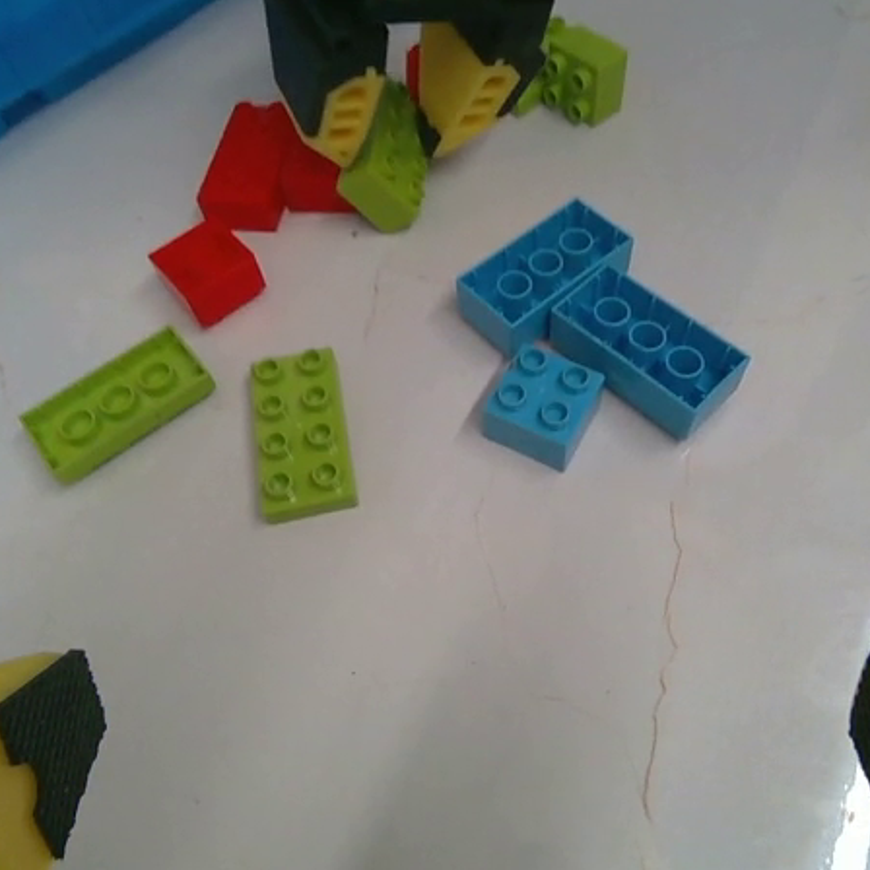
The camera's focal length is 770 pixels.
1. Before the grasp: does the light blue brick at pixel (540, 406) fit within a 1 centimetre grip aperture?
no
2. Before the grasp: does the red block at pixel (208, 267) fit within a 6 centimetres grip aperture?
yes
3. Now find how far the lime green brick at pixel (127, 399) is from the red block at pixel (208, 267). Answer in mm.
around 59 millimetres
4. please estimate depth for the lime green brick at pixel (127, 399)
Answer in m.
around 0.281 metres
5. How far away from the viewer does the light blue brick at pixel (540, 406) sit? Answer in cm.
around 25.8 centimetres
